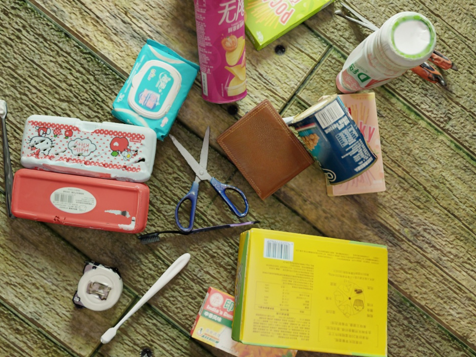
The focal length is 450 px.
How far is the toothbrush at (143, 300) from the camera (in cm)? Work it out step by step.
Edge pixels: (101, 342), (189, 253)
Physical size across the line of sight ~ 18.7 cm
Size in the image = sqrt((189 - 101)**2 + (342 - 253)**2) = 125 px
Depth = focal length * physical size / size in the image = 450 * 18.7 / 125 = 67.3 cm
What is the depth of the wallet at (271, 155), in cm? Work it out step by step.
Edge pixels: (240, 118), (288, 181)
Physical size across the line of sight ~ 12.0 cm
Size in the image = sqrt((288 - 240)**2 + (181 - 118)**2) = 79 px
Depth = focal length * physical size / size in the image = 450 * 12.0 / 79 = 68.4 cm
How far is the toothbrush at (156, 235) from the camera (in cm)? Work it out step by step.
Edge pixels: (141, 241), (258, 220)
Physical size across the line of sight ~ 18.1 cm
Size in the image = sqrt((258 - 141)**2 + (241 - 220)**2) = 119 px
Depth = focal length * physical size / size in the image = 450 * 18.1 / 119 = 68.4 cm
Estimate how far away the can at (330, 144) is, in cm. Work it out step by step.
Edge pixels: (311, 106), (354, 178)
Physical size across the line of sight ~ 12.0 cm
Size in the image = sqrt((354 - 311)**2 + (178 - 106)**2) = 84 px
Depth = focal length * physical size / size in the image = 450 * 12.0 / 84 = 64.3 cm
